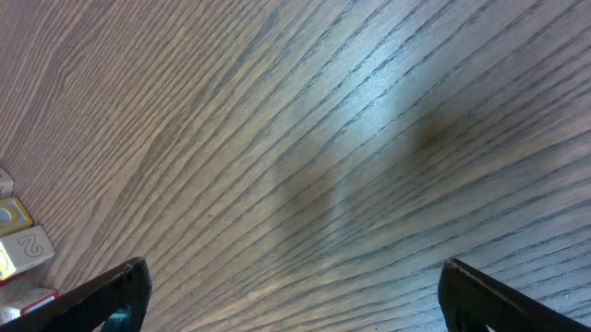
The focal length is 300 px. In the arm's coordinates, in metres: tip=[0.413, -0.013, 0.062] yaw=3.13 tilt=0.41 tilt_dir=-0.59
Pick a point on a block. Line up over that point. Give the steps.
Block: at (28, 249)
Where the gripper would land: (338, 205)
Gap right in the picture ≈ -0.259 m
Gap up in the picture ≈ -0.068 m
Picture right, in the arm's axes = (cos(yaw), sin(yaw)) = (cos(3.13), sin(3.13)) = (-1.000, 0.012)
Picture up, in the arm's axes = (-sin(yaw), cos(yaw)) = (-0.012, -1.000)
Move = gap right · picture right + gap up · picture up = -0.259 · (-1.000, 0.012) + (-0.068) · (-0.012, -1.000) = (0.260, 0.065) m
Goal = tip + move = (0.413, -0.013) + (0.260, 0.065) = (0.673, 0.052) m
Length of the move = √(0.260² + 0.065²) = 0.268 m
Lined up already (within 0.02 m)? 0.268 ≥ 0.02, so no
